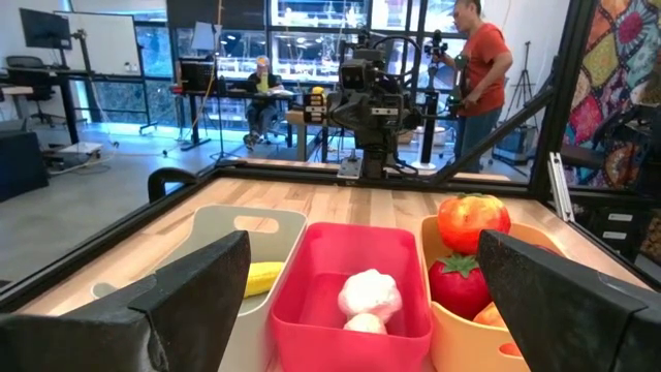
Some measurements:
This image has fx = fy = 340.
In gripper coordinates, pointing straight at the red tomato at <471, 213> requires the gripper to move down.
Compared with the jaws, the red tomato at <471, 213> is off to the right.
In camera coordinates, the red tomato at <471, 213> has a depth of 341 millimetres.
